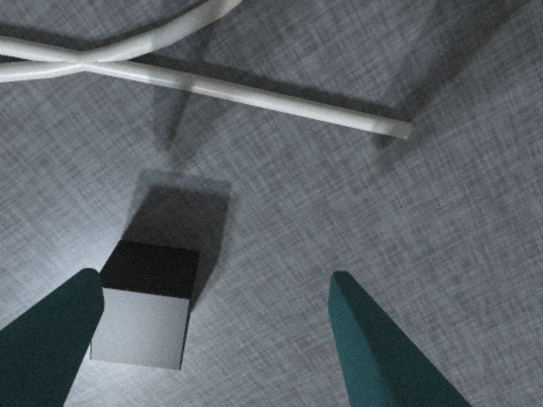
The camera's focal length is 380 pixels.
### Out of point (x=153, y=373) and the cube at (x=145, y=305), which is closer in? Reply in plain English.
I'd say the cube at (x=145, y=305).

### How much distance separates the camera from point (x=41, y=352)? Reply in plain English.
Approximately 3.5 inches.

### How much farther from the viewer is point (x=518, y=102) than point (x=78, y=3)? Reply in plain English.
Estimated 1.1 inches.

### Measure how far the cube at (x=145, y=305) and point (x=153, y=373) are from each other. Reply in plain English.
3.3 inches or so.

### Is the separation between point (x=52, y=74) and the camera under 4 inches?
No

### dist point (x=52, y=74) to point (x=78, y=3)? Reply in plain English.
About 1.1 inches.

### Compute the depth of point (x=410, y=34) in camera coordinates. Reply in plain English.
About 6.0 inches from the camera.

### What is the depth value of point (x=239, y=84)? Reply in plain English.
The camera is 6.0 inches from point (x=239, y=84).

